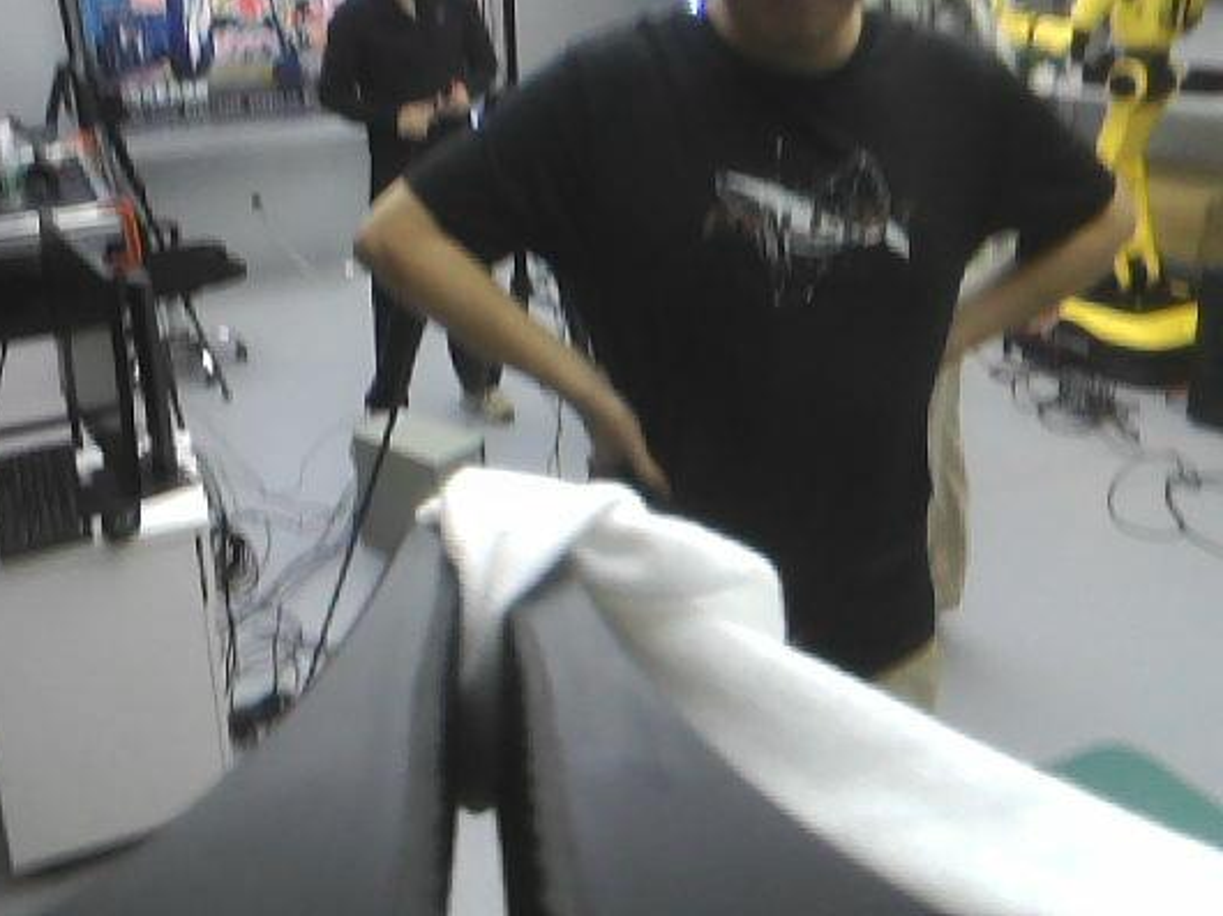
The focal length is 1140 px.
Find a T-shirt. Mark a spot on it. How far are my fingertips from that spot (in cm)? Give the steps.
Where the fingertips would meet: pixel (490, 605), depth ≈ 12.0 cm
T-shirt: pixel (758, 234), depth ≈ 97.2 cm
Ahead = object depth - fingertip depth = 97.2 - 12.0 = 85.2 cm
Right of the fingertips ≈ 23.9 cm
Down from the fingertips ≈ -9.2 cm
Straight-line distance = √(ahead² + right² + down²) = √(85.2² + 23.9² + (-9.2)²) = 89.0 cm
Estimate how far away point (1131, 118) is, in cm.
370.1
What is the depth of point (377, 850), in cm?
6.4
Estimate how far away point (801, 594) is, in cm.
110.5
